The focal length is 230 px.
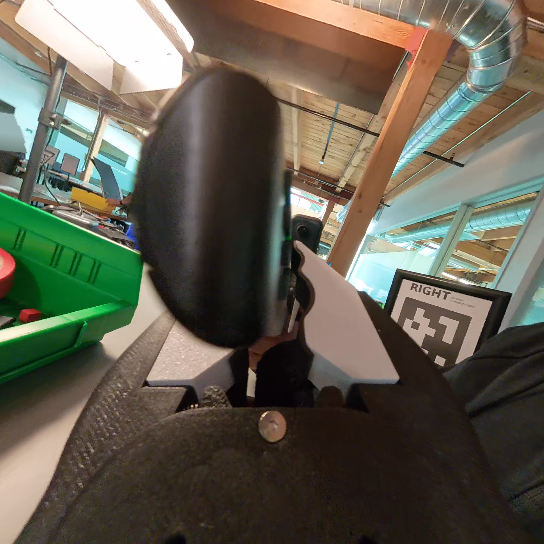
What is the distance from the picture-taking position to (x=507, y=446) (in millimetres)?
195

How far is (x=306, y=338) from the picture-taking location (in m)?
0.075

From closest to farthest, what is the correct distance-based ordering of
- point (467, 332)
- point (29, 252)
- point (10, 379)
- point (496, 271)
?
point (10, 379) → point (29, 252) → point (467, 332) → point (496, 271)

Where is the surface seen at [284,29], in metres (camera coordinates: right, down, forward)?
(0.108, -2.131, 2.007)

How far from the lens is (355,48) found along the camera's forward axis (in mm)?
1926

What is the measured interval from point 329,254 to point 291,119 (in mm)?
3568

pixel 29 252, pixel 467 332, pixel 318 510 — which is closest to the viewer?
pixel 318 510

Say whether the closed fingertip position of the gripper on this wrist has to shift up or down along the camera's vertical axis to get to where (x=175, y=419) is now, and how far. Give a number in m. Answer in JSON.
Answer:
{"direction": "down", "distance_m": 0.050}

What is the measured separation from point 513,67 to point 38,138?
2460mm

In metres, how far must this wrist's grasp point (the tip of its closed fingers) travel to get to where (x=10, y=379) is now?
0.214

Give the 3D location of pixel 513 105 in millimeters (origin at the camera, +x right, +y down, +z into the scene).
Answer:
(2497, -1720, 2362)

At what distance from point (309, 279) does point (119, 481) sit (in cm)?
8.2

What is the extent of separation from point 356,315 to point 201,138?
0.072m

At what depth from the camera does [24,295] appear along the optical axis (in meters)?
0.248

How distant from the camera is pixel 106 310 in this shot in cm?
21.1

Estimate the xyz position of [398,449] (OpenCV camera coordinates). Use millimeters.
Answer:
(26, 36, 46)

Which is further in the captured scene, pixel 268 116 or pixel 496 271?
pixel 496 271

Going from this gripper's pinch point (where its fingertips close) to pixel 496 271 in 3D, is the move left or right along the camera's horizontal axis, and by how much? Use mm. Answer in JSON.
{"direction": "right", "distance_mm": 3353}

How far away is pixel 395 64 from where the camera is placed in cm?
187.9

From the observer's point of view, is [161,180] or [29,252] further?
[29,252]

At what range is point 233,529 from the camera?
0.124ft

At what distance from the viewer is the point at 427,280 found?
59.5 cm

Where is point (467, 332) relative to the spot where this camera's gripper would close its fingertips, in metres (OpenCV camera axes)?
(0.438, 0.151, 0.359)

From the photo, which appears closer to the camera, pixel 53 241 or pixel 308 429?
pixel 308 429

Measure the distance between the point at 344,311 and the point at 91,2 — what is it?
72.4 centimetres

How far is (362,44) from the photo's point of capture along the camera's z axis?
189.6 cm
